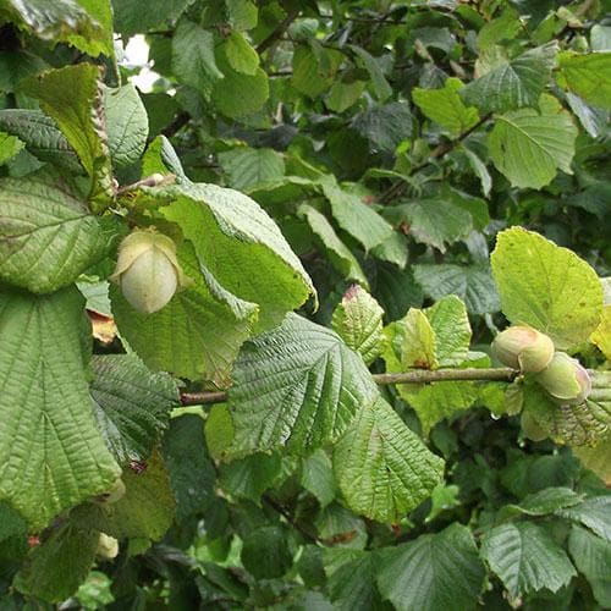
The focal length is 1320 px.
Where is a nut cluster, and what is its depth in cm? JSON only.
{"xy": [543, 363], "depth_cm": 44.6}
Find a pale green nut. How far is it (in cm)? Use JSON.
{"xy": [148, 270], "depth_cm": 34.7}
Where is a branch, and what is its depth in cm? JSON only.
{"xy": [391, 379], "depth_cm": 47.9}
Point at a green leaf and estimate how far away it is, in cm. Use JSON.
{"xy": [240, 247], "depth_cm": 36.7}
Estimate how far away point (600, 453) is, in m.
0.497
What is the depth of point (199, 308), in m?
0.384
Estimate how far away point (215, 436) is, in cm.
53.4
